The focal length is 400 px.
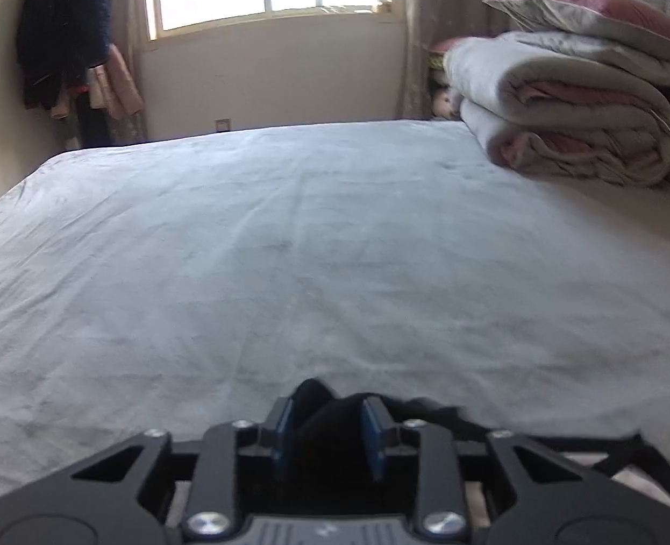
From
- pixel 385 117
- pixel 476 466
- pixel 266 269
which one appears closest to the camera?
pixel 476 466

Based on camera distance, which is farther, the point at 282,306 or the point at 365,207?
the point at 365,207

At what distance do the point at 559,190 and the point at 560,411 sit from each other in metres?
0.549

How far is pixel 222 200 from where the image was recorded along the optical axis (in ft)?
2.169

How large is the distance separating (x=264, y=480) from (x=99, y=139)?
2.422m

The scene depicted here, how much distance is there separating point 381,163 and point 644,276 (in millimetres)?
549

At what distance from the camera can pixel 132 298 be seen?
1.367 feet

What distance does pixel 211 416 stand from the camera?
277 mm

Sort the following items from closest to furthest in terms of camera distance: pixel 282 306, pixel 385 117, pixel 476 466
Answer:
pixel 476 466 → pixel 282 306 → pixel 385 117

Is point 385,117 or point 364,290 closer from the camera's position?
point 364,290

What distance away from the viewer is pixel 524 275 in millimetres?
429

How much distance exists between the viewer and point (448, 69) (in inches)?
43.95

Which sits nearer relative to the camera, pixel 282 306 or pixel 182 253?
pixel 282 306

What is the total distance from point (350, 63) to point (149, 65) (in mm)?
1161

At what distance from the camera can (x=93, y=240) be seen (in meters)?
0.570

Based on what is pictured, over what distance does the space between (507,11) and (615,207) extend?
808 mm

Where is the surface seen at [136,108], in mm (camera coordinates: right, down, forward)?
(-1093, -940, 1922)

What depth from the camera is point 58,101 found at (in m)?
1.586

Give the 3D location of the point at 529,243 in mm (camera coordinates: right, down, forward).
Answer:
(260, -43, 495)

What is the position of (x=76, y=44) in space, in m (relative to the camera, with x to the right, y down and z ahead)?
(-1.262, -1.175, 1.455)

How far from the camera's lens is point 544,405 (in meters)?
0.270

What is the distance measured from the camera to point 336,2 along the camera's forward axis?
6.365ft

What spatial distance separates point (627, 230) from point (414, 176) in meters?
0.398
